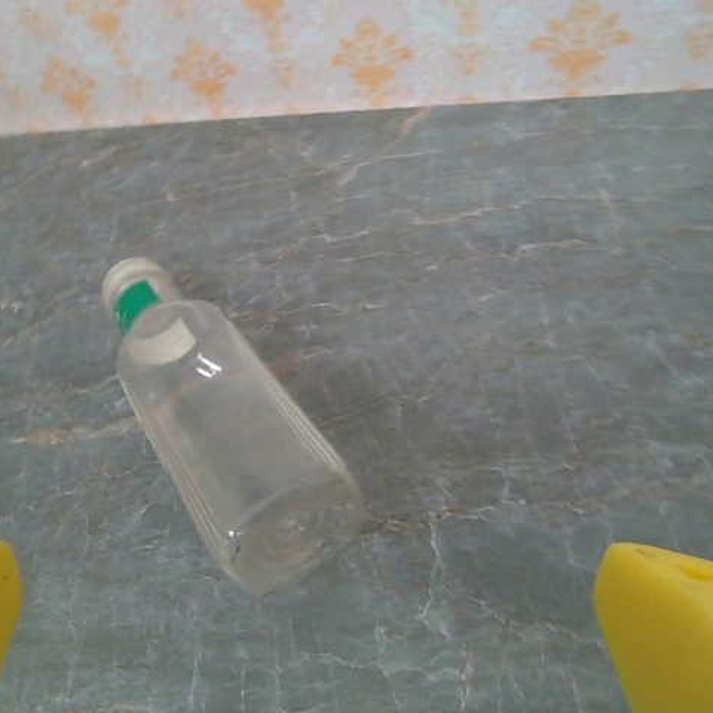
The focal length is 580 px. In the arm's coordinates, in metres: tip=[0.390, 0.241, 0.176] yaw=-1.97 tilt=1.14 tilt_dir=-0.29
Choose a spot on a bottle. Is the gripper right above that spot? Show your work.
Bottle: pixel (272, 498)
Where the gripper would land: (412, 706)
Error right in the image ≈ -0.037 m
Error up in the image ≈ 0.058 m
Image right, in the arm's axes = (cos(yaw), sin(yaw)) = (cos(-1.97), sin(-1.97)) = (-0.389, -0.921)
Image up, in the arm's axes = (-sin(yaw), cos(yaw)) = (0.921, -0.389)
Move = error right × image right + error up × image up = -0.037 × (-0.389, -0.921) + 0.058 × (0.921, -0.389) = (0.068, 0.012) m
Target = tip + move = (0.390, 0.241) + (0.068, 0.012) = (0.458, 0.253) m
Distance to move = √(0.068² + 0.012²) = 0.069 m
Lined up (within 0.02 m)? 0.069 ≥ 0.02, so no
